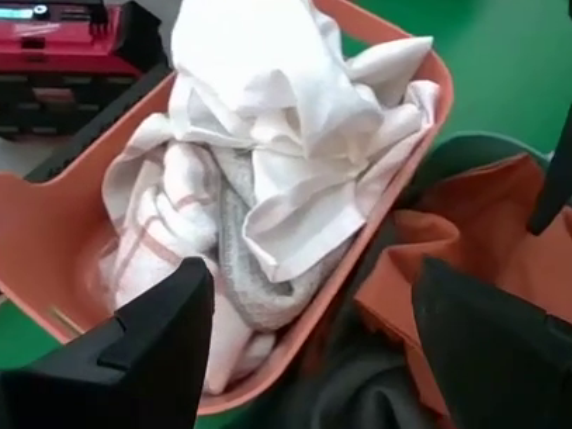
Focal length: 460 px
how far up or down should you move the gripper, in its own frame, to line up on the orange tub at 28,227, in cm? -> In gripper coordinates, the vertical correction needed to align with the orange tub at 28,227 is 5 centimeters down.
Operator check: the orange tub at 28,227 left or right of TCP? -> Relative to my fingers, the orange tub at 28,227 is on my left.
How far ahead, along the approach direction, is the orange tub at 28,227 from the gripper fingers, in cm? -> Along the gripper's pointing direction, the orange tub at 28,227 lies ahead of the fingertips by 15 centimeters.
